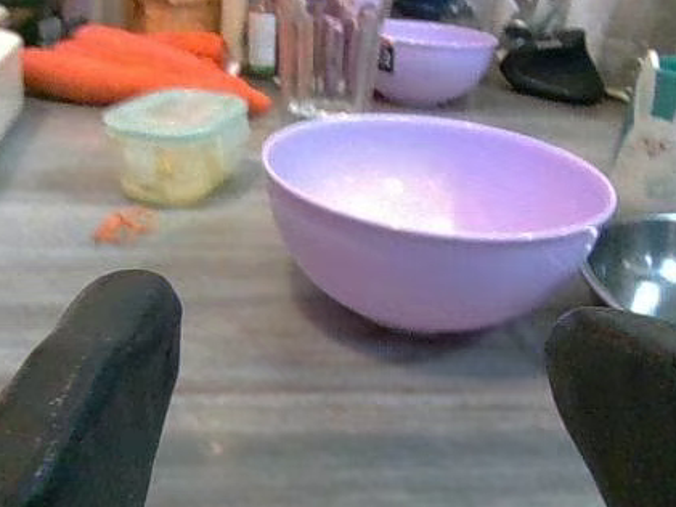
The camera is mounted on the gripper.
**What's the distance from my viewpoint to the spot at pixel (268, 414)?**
approximately 21.8 cm

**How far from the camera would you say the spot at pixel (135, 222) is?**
approximately 34.5 cm

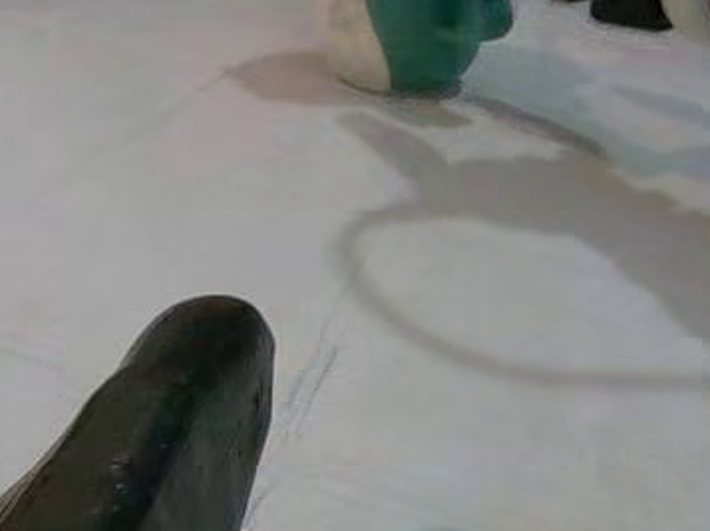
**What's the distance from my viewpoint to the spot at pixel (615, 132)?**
approximately 34.7 cm

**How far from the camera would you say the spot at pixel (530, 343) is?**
approximately 20.2 cm

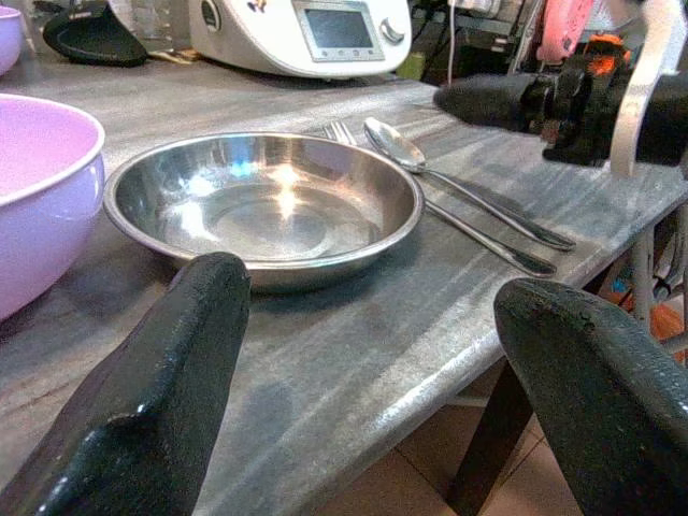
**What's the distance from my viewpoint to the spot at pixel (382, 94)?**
approximately 57.2 cm

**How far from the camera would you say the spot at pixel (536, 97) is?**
approximately 23.2 cm

